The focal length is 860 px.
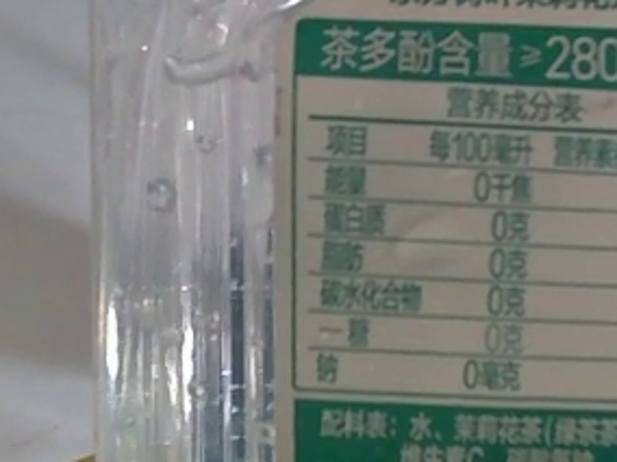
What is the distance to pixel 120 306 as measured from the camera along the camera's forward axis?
0.220ft

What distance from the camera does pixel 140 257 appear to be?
0.066 meters

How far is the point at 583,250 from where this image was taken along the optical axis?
0.058 m

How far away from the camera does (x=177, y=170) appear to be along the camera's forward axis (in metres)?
0.064

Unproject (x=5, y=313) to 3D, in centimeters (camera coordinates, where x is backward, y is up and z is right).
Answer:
(-38.1, -3.4, -12.6)

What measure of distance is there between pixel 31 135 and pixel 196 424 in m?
0.388

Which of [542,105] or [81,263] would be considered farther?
[81,263]

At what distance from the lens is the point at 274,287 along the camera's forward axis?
0.062 meters

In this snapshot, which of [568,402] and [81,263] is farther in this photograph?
[81,263]

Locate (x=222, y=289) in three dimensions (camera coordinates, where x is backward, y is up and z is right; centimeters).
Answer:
(-6.3, -0.4, -0.6)

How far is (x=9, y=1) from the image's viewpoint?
45.3 centimetres

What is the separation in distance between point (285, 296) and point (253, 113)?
0.52 inches

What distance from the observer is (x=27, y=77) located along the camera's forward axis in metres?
0.442

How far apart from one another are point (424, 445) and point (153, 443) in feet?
0.068

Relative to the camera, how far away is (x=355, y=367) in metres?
0.061

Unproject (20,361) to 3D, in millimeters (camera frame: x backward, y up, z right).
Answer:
(-377, -54, -118)

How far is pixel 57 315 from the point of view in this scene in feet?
1.306

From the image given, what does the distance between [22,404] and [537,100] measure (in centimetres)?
34.8

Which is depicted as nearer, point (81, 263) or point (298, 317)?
point (298, 317)
